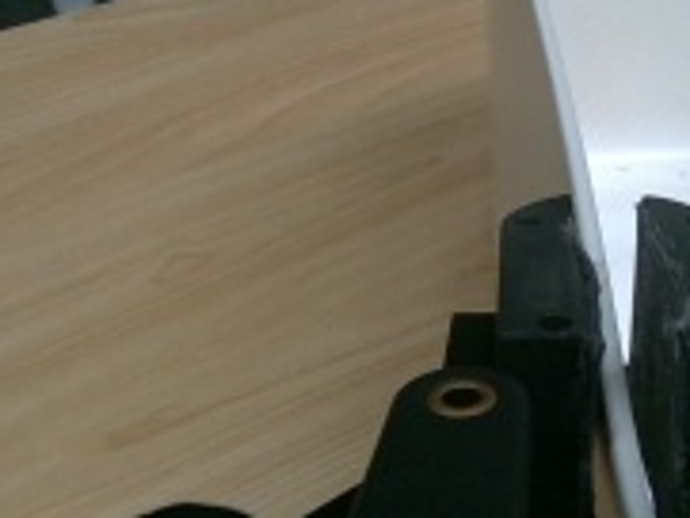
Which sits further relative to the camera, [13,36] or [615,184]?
[13,36]

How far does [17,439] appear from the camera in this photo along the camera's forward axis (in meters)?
0.263

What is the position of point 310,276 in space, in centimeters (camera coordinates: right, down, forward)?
(-1.0, 0.6, 29.1)

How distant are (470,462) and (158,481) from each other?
0.197 metres

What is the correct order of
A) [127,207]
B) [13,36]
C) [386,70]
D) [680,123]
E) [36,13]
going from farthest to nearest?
[36,13] → [13,36] → [386,70] → [127,207] → [680,123]

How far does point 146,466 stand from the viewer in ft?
0.819

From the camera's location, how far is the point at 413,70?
369mm

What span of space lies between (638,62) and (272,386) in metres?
0.163

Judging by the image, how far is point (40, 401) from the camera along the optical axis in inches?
10.69

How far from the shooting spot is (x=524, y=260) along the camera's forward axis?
89mm

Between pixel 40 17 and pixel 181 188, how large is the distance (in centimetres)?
148.3

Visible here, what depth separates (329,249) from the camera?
29.9cm

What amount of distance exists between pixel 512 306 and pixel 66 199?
0.281 m

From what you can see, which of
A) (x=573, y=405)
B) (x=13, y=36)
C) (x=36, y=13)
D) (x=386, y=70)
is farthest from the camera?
(x=36, y=13)

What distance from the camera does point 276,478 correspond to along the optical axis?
0.240 m

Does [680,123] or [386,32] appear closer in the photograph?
[680,123]

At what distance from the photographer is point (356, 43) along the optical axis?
38.9cm

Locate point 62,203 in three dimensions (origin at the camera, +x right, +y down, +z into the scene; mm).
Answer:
(-101, -21, 335)

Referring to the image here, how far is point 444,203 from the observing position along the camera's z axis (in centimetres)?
30.7

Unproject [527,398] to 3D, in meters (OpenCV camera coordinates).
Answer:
(0.016, 0.012, 0.070)

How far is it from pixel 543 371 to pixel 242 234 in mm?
241

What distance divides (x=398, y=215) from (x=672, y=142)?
0.343 ft

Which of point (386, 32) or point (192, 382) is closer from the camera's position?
point (192, 382)
